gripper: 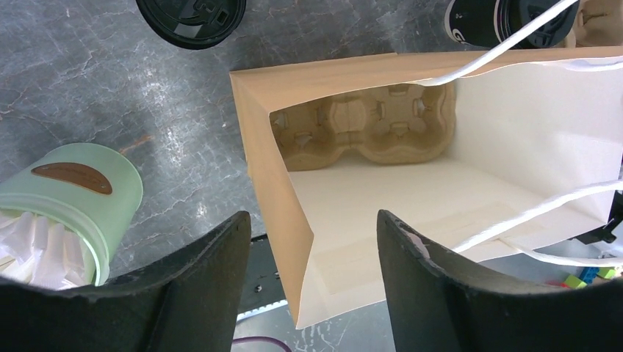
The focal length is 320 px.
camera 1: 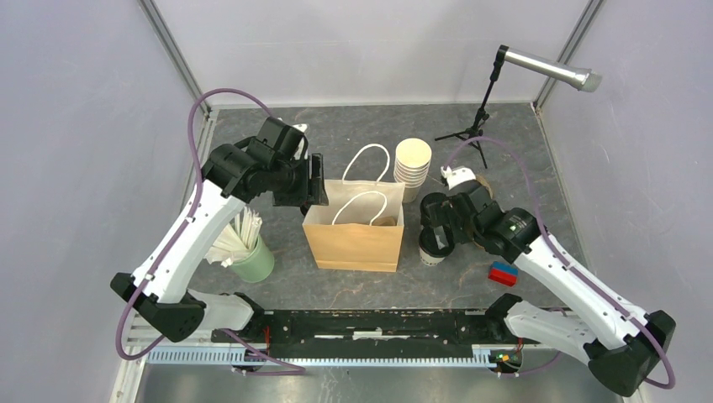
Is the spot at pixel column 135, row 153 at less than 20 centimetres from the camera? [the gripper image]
No.
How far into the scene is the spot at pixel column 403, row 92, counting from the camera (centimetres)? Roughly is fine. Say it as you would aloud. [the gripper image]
Thirty-four centimetres.
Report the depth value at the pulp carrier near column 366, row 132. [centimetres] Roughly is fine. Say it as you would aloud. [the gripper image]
Thirty-four centimetres.
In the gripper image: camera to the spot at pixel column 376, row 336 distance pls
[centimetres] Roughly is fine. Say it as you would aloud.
Fifty-eight centimetres.
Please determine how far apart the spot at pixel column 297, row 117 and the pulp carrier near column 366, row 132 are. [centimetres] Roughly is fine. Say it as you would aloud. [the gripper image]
Eight centimetres.
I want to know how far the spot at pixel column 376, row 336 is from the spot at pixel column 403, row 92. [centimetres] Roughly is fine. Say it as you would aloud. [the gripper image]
Forty-six centimetres.
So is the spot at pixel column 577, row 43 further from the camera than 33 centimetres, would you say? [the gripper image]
Yes.
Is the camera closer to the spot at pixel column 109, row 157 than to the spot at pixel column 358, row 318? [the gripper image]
Yes.
